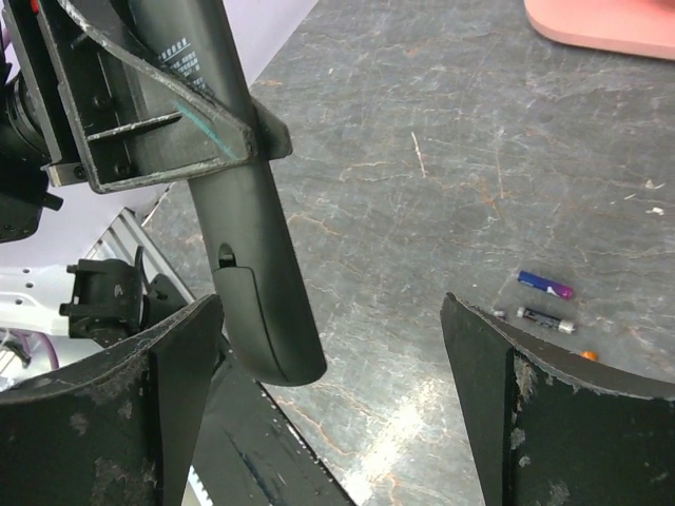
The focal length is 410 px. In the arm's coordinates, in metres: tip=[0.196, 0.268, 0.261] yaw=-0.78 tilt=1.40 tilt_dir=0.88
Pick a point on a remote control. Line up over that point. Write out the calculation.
Remote control: pixel (253, 263)
Spot straight below the gripper: (474, 398)
Offset right in the picture ≈ -0.034 m
Offset up in the picture ≈ 0.023 m
Picture right, in the arm's axes = (cos(yaw), sin(yaw)) = (cos(-0.78), sin(-0.78)) = (0.711, -0.703)
Picture up, in the arm's axes = (-sin(yaw), cos(yaw)) = (0.703, 0.711)
Move = offset right * picture right + offset up * picture up = -0.034 * (0.711, -0.703) + 0.023 * (0.703, 0.711) = (-0.008, 0.040) m
Target = tip + move = (0.196, 0.268) + (-0.008, 0.040) = (0.188, 0.308) m
Distance to move = sqrt((-0.008)^2 + 0.040^2) = 0.041 m
Lined up before moving (within 0.02 m)? 0.041 >= 0.02, so no
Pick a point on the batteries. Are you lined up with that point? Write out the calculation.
Batteries: pixel (543, 283)
Spot straight below the gripper: (474, 398)
Offset right in the picture ≈ 0.074 m
Offset up in the picture ≈ 0.083 m
Picture right, in the arm's axes = (cos(yaw), sin(yaw)) = (cos(-0.78), sin(-0.78)) = (0.711, -0.703)
Picture up, in the arm's axes = (-sin(yaw), cos(yaw)) = (0.703, 0.711)
Move = offset right * picture right + offset up * picture up = 0.074 * (0.711, -0.703) + 0.083 * (0.703, 0.711) = (0.111, 0.007) m
Target = tip + move = (0.196, 0.268) + (0.111, 0.007) = (0.307, 0.275) m
Distance to move = sqrt(0.111^2 + 0.007^2) = 0.111 m
Lined up (within 0.02 m)? 0.111 >= 0.02, so no
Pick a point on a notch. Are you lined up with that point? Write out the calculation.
Notch: pixel (225, 253)
Spot straight below the gripper: (474, 398)
Offset right in the picture ≈ -0.048 m
Offset up in the picture ≈ 0.030 m
Picture right, in the arm's axes = (cos(yaw), sin(yaw)) = (cos(-0.78), sin(-0.78)) = (0.711, -0.703)
Picture up, in the arm's axes = (-sin(yaw), cos(yaw)) = (0.703, 0.711)
Move = offset right * picture right + offset up * picture up = -0.048 * (0.711, -0.703) + 0.030 * (0.703, 0.711) = (-0.013, 0.055) m
Target = tip + move = (0.196, 0.268) + (-0.013, 0.055) = (0.183, 0.323) m
Distance to move = sqrt((-0.013)^2 + 0.055^2) = 0.057 m
Lined up (within 0.02 m)? 0.057 >= 0.02, so no
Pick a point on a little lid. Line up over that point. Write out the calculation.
Little lid: pixel (242, 311)
Spot straight below the gripper: (474, 398)
Offset right in the picture ≈ -0.048 m
Offset up in the picture ≈ 0.009 m
Picture right, in the arm's axes = (cos(yaw), sin(yaw)) = (cos(-0.78), sin(-0.78)) = (0.711, -0.703)
Picture up, in the arm's axes = (-sin(yaw), cos(yaw)) = (0.703, 0.711)
Move = offset right * picture right + offset up * picture up = -0.048 * (0.711, -0.703) + 0.009 * (0.703, 0.711) = (-0.028, 0.040) m
Target = tip + move = (0.196, 0.268) + (-0.028, 0.040) = (0.168, 0.308) m
Distance to move = sqrt((-0.028)^2 + 0.040^2) = 0.049 m
Lined up before moving (within 0.02 m)? 0.049 >= 0.02, so no
